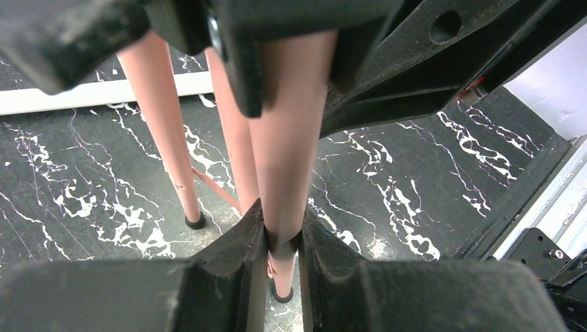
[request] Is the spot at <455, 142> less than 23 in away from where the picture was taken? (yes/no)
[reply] yes
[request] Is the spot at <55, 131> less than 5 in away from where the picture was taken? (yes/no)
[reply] no
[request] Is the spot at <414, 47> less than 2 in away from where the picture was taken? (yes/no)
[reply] no
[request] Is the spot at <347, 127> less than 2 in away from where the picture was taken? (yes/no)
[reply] no
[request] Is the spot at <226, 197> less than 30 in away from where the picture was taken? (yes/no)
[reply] yes
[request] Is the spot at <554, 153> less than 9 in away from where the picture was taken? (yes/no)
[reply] no
